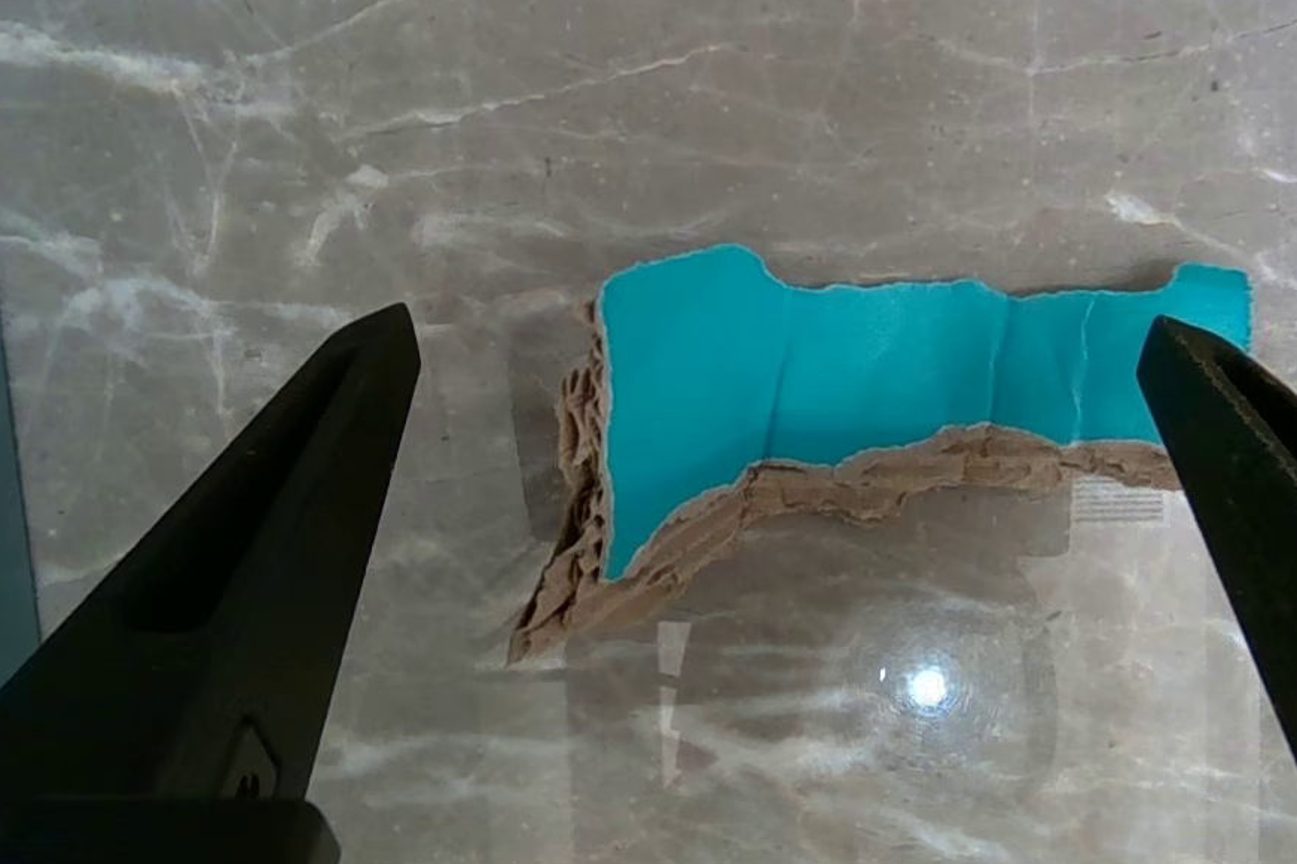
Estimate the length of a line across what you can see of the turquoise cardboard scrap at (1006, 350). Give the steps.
Physical span ≈ 10.5 cm
Edge pixels: (559, 467), (1251, 287)
Span in the image = sqrt((1251 - 559)^2 + (467 - 287)^2) = 715 px
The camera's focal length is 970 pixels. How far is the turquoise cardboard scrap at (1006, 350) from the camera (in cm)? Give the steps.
Distance from the camera = focal length * physical span / span in the image = 970 * 10.5 / 715 = 14.2 cm
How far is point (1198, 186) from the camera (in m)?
0.142
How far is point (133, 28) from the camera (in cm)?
14.6
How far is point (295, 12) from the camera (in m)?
0.145
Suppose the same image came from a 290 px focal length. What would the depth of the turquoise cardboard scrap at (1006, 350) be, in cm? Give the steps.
Distance from the camera = focal length * physical span / span in the image = 290 * 10.5 / 715 = 4.3 cm
